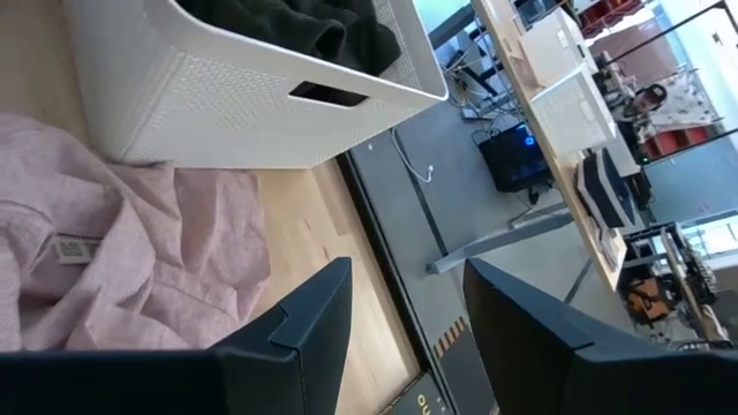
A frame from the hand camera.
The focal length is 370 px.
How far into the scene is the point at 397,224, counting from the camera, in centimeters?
219.5 centimeters
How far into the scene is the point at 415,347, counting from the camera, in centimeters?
56.2 centimeters
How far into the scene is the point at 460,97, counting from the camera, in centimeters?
364.3 centimeters
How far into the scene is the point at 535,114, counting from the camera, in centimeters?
169.1 centimeters
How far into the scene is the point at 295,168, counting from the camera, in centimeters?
51.4 centimeters
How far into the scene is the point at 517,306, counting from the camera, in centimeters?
7.5 centimeters
